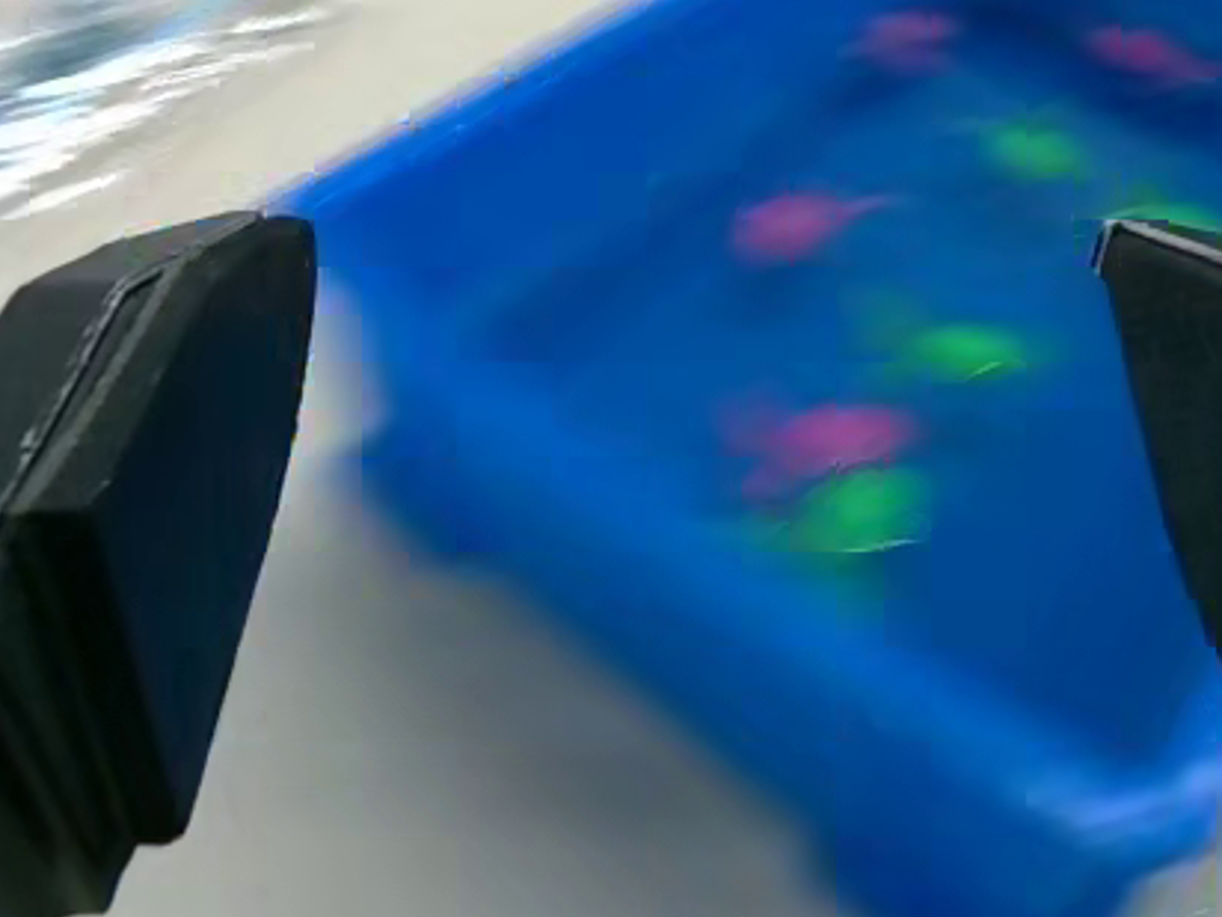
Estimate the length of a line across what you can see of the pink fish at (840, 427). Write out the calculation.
Physical span ≈ 3.6 cm
Opposite edges: (745, 456), (898, 410)
Span in the image = √((898 − 745)² + (456 − 410)²) = 160 px
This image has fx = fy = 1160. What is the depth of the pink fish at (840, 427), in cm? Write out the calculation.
Distance from the camera = focal length × physical span ÷ span in the image = 1160 × 3.6 ÷ 160 = 26.1 cm
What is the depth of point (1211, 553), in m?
0.08
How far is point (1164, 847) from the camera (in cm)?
13.8
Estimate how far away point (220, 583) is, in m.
0.07
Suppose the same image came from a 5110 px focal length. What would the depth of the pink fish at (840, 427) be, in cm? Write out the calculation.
Distance from the camera = focal length × physical span ÷ span in the image = 5110 × 3.6 ÷ 160 = 115.0 cm
